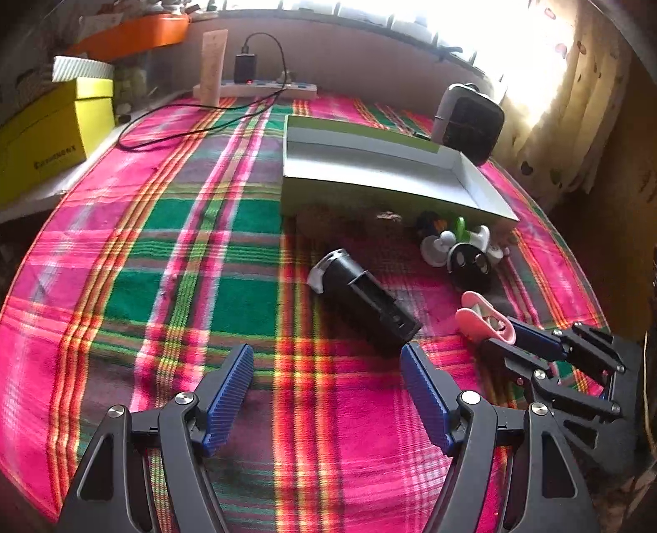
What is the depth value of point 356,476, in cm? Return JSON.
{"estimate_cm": 9.0}

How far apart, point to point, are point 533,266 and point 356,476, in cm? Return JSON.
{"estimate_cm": 28.9}

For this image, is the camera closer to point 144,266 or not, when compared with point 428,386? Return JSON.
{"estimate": false}

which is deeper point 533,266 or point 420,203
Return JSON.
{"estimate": "point 533,266"}

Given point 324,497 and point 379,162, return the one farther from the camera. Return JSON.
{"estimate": "point 379,162"}

